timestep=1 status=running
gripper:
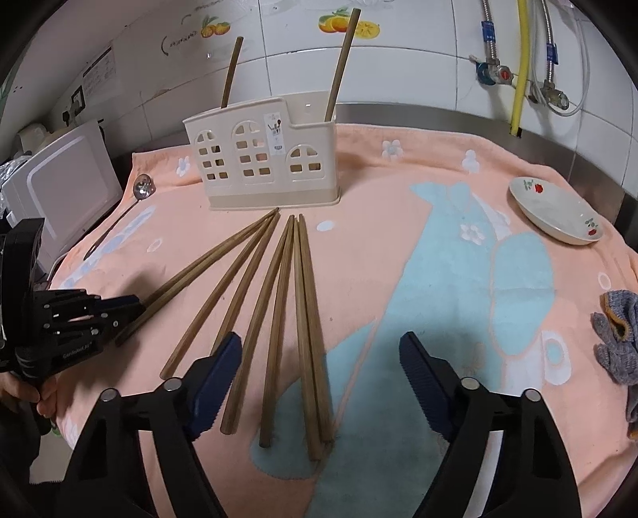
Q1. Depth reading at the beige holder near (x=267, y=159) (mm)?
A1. 268

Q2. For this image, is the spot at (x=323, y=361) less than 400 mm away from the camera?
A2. Yes

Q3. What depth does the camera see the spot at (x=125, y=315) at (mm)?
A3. 175

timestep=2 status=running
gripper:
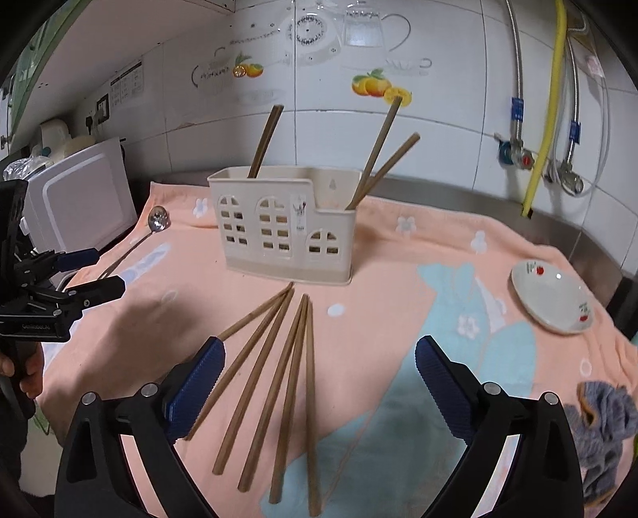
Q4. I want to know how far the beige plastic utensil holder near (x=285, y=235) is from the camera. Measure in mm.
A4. 301

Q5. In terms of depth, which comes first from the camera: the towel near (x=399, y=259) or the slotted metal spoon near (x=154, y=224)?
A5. towel

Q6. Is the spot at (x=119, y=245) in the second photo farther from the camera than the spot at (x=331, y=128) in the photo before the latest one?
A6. Yes

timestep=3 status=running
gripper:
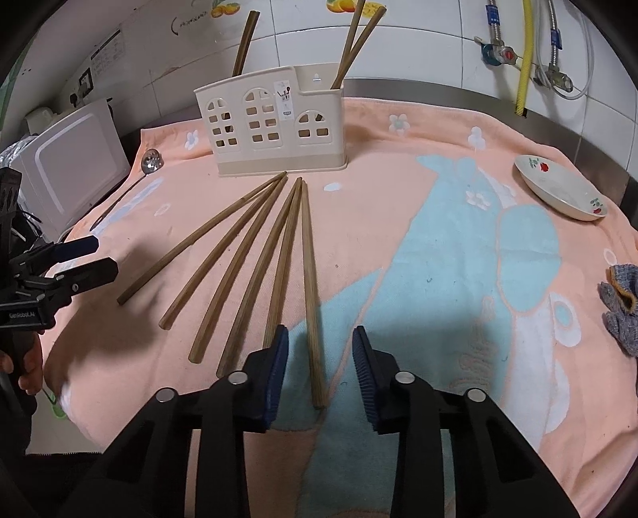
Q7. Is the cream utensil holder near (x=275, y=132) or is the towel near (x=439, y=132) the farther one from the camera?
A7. towel

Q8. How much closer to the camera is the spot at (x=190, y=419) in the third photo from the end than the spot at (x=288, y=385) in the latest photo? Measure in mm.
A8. 65

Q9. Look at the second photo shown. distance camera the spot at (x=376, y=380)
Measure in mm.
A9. 216

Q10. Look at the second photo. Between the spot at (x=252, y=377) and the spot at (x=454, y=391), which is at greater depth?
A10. spot at (x=252, y=377)

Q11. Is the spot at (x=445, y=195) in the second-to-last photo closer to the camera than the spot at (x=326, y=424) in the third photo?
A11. No

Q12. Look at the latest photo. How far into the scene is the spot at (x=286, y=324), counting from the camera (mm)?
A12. 151

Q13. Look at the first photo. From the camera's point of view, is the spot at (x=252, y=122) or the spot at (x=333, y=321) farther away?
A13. spot at (x=252, y=122)

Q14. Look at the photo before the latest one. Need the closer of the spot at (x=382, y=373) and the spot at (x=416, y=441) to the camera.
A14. spot at (x=416, y=441)

